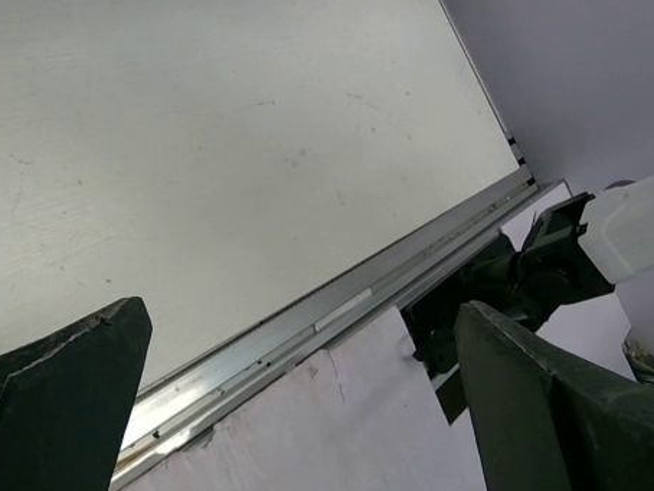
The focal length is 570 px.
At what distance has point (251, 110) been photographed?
1.509 feet

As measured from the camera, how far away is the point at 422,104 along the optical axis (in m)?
0.613

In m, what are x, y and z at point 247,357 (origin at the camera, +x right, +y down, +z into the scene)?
(-0.057, 0.080, 0.401)

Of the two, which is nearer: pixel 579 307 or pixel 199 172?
pixel 199 172

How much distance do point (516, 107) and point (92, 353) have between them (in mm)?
740

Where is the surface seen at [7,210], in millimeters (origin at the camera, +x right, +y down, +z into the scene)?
(-186, -20, 325)

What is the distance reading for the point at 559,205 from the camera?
0.492 m

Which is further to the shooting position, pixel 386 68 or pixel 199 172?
pixel 386 68

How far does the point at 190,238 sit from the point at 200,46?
6.33 inches

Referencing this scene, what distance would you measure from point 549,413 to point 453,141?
1.862 feet

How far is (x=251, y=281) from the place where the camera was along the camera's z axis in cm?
41.5

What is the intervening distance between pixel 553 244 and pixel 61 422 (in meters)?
0.419

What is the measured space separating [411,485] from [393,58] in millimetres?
421

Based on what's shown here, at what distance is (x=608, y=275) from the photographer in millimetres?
436

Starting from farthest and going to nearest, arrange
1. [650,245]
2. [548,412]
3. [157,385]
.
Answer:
[650,245] → [157,385] → [548,412]

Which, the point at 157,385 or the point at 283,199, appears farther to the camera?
the point at 283,199

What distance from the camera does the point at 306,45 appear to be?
52.2 centimetres

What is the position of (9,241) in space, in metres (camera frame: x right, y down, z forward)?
(-0.182, -0.002, 0.320)

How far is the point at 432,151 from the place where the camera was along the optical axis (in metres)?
0.601

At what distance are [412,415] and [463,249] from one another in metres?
0.189

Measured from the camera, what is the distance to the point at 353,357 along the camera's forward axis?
0.450 metres

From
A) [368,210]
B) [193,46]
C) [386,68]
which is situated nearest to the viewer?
[193,46]

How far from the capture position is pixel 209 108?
43.4 centimetres
